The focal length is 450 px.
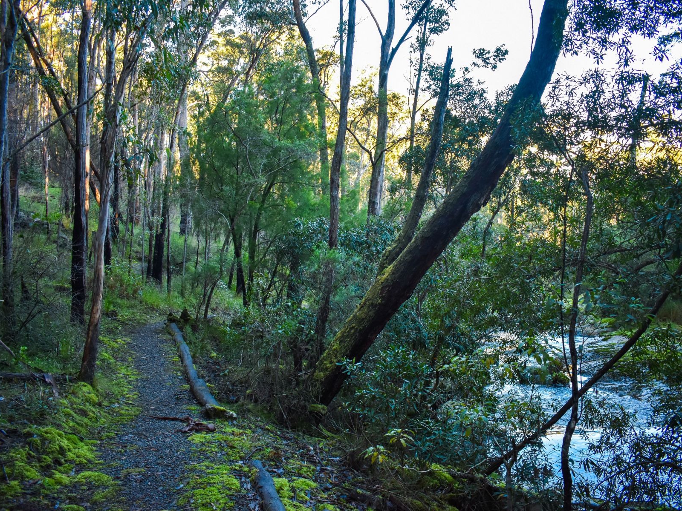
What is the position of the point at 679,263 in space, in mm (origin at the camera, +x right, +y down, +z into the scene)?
(3777, 88, 5024)

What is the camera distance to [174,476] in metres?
4.41

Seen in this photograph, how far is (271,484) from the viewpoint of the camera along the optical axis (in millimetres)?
4157

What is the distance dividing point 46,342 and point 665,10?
10.0 metres

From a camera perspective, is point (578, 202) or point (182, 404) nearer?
point (578, 202)

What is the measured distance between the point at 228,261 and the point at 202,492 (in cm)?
1154

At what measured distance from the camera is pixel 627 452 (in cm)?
564

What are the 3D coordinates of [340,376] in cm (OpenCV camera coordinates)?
(-1, 193, 728)

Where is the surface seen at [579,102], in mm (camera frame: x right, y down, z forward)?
(2781, -1790, 5272)

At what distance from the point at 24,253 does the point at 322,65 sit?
17.4 metres

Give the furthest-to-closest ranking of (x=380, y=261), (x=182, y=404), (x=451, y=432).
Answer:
(x=380, y=261) → (x=182, y=404) → (x=451, y=432)

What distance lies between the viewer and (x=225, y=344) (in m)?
11.9

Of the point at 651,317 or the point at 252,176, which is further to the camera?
the point at 252,176

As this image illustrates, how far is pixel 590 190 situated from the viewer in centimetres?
563

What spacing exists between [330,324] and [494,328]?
3.01 meters

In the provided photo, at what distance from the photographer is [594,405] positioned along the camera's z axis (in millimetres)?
6685

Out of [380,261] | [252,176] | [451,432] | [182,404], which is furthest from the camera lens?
[252,176]

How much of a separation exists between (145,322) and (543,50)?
12.5m

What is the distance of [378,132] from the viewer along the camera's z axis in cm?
1633

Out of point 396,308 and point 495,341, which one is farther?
point 495,341

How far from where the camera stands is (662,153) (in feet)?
16.0

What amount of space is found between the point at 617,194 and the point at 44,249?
9349mm

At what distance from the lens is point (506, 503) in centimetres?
477
